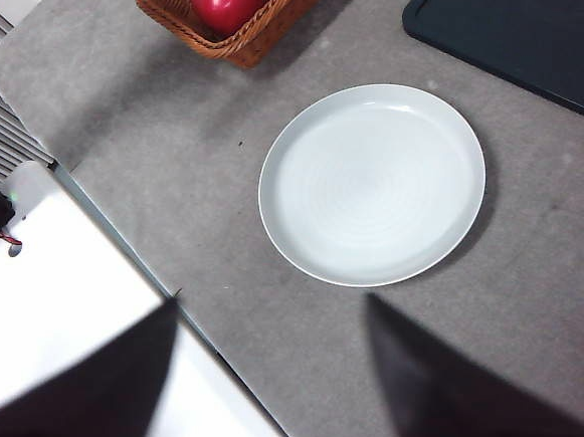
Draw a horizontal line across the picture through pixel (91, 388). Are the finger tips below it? No.
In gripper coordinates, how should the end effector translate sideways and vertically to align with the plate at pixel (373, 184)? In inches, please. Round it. The gripper should go 3 in to the right and 2 in down.
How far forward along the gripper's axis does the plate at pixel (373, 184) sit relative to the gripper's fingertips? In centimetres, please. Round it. Estimated 26 cm.
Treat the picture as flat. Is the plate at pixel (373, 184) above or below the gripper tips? The plate at pixel (373, 184) appears above the gripper tips in the picture.
